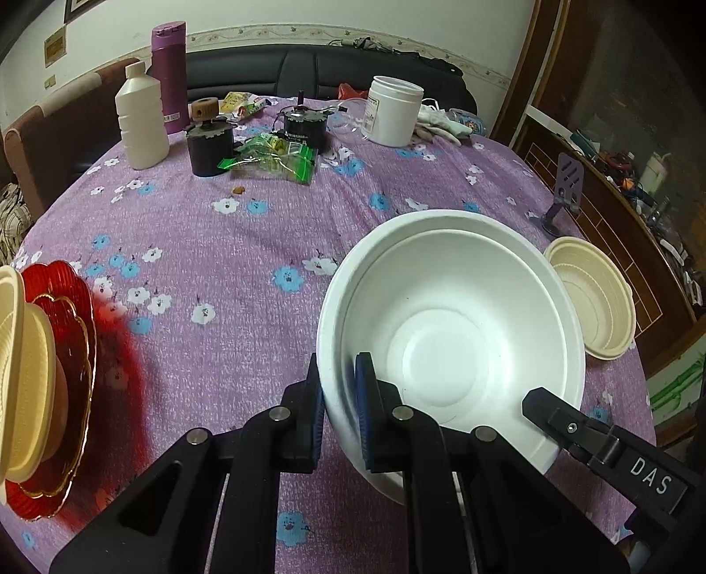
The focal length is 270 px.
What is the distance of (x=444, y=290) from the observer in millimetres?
158

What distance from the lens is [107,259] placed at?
0.606 feet

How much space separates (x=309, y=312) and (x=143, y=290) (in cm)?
13.6

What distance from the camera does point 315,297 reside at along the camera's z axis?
0.194m

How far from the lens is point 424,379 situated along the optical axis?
14.6cm

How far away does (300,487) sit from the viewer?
0.395 ft

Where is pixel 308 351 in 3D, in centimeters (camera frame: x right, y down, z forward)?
(-2.0, 4.0, 17.2)

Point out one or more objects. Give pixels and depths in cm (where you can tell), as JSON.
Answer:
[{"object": "white jar", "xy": [392, 110], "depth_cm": 33.0}, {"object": "green snack packet", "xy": [274, 157], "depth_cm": 28.0}, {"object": "cream bowl", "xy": [22, 379]}, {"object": "purple flask", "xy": [170, 74]}, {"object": "white bottle", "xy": [141, 118], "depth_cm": 22.7}, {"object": "purple flowered tabletop", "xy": [212, 247], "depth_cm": 21.1}]

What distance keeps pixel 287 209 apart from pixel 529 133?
137.4 cm

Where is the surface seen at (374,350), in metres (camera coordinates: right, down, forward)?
(0.019, 0.033, 0.143)

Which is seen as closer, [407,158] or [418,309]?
[418,309]

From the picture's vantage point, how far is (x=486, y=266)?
14.6 cm

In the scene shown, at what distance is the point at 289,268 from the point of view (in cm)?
20.7

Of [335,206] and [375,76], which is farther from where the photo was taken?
[375,76]

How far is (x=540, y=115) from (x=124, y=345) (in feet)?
4.829

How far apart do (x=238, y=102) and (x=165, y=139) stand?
0.503 ft

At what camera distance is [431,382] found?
0.476 feet
